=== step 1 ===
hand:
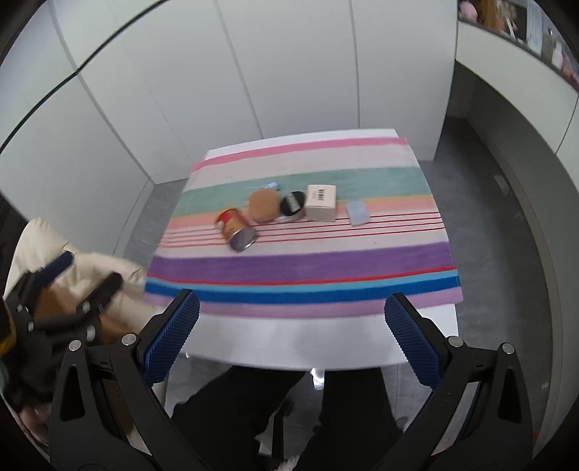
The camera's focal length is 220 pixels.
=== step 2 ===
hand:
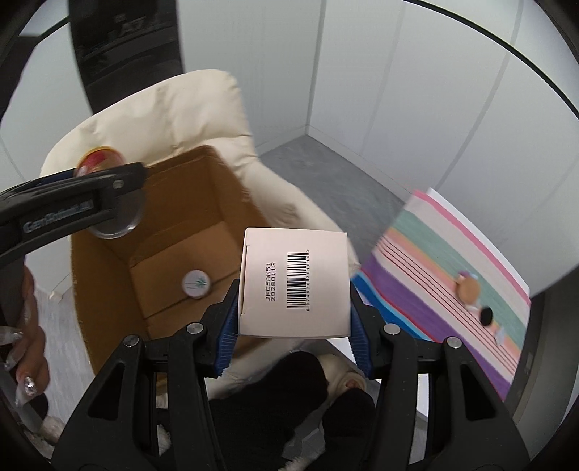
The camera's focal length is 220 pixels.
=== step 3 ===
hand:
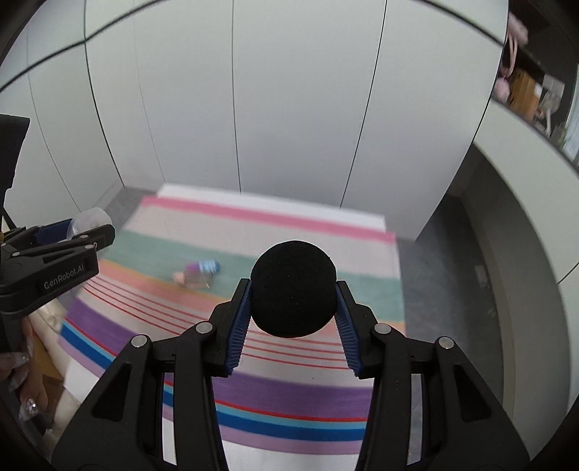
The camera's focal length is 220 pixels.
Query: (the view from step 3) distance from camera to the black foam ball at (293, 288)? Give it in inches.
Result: around 4.2 inches
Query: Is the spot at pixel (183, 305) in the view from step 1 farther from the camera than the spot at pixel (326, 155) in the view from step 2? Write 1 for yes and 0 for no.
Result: 0
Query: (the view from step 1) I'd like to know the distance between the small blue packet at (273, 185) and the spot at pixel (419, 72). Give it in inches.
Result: around 31.4 inches
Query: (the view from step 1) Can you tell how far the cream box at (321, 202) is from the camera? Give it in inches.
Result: around 14.6 inches
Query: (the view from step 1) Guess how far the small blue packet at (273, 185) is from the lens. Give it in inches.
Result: around 17.7 inches
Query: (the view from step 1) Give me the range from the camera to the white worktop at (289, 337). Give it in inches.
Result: around 12.0 inches
